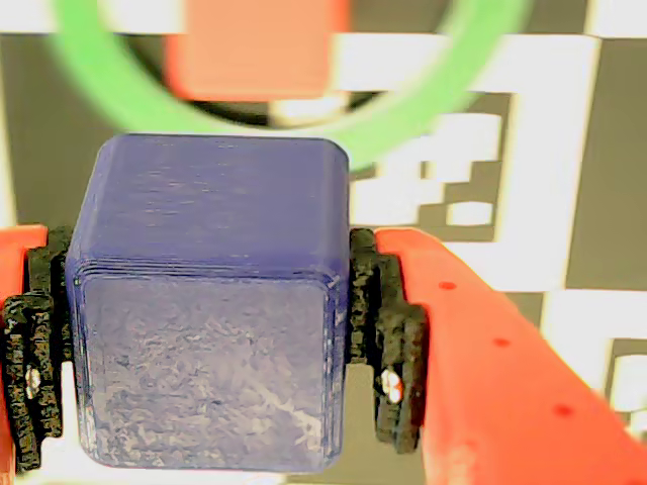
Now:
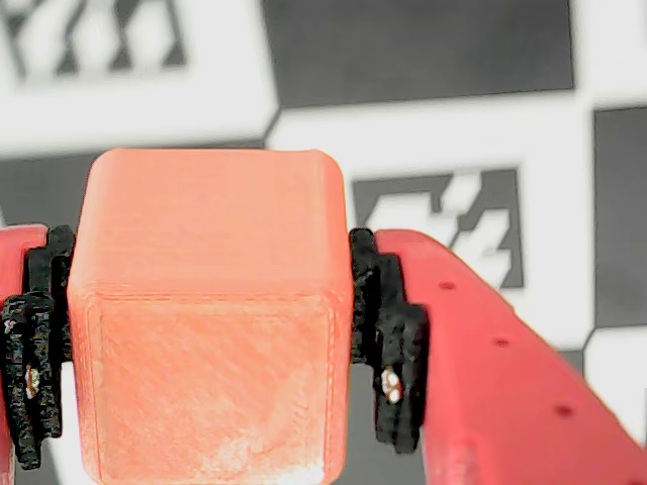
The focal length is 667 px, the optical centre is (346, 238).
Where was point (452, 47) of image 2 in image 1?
out of view
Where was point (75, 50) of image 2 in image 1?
out of view
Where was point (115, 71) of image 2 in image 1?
out of view
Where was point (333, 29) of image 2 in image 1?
out of view
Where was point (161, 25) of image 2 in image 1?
out of view
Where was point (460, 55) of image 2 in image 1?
out of view
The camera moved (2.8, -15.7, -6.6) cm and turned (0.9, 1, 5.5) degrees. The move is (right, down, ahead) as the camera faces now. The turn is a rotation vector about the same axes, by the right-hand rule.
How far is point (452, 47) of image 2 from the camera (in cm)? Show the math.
Match in image 1: out of view, so can't triangulate
Depth by eye ≈ 12.1 cm
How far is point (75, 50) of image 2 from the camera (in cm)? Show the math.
Match in image 1: out of view, so can't triangulate
Depth by eye ≈ 12.1 cm
